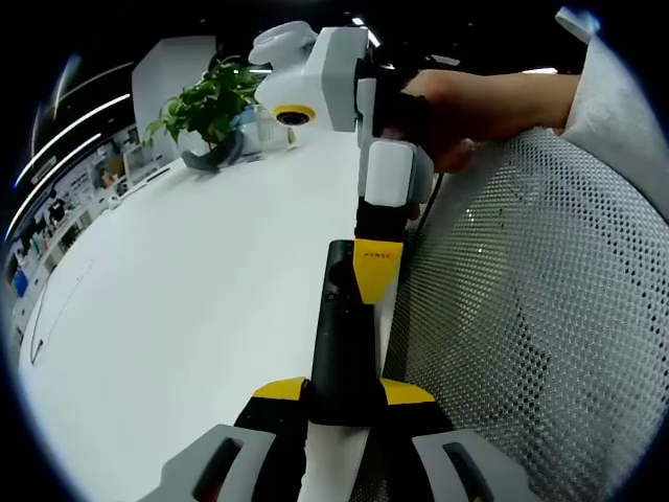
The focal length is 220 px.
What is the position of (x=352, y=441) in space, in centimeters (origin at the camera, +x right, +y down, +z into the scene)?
(0.4, 9.6, 9.5)

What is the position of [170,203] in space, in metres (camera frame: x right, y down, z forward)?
(-0.369, -0.137, 0.342)

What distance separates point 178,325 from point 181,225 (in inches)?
7.89

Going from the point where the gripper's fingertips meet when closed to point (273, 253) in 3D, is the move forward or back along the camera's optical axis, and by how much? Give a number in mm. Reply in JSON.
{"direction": "forward", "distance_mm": 89}

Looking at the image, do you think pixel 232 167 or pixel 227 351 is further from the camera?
pixel 232 167

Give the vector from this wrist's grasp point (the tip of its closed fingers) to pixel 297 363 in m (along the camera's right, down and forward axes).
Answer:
(-0.029, 0.012, 0.009)

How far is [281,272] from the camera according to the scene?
194 mm

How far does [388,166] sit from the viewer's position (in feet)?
0.287

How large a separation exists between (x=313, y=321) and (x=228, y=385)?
3.08 inches

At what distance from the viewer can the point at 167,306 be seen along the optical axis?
162mm

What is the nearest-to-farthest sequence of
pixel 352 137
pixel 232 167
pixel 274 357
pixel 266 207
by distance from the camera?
pixel 274 357 → pixel 266 207 → pixel 232 167 → pixel 352 137

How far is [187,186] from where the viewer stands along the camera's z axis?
39.9 centimetres

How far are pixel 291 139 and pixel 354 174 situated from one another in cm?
30.0

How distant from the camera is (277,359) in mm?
135

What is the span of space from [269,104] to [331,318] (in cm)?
14.6

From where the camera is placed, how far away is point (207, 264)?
20.5cm

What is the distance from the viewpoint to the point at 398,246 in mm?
108

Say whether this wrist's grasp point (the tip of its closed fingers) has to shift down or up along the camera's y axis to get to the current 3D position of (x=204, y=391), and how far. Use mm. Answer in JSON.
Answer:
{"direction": "down", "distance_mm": 35}

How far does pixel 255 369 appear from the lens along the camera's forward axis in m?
0.129

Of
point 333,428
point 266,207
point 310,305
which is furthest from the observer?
point 266,207

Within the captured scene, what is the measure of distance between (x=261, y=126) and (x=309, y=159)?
0.191 m

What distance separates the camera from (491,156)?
0.125m

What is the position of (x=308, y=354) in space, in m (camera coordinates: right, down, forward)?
(-0.025, 0.057, 0.138)

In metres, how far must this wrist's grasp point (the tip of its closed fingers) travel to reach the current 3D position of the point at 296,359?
0.034

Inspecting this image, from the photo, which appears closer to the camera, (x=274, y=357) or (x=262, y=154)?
(x=274, y=357)

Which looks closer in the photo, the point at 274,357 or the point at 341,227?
the point at 274,357

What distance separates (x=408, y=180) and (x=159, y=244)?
13.32 inches
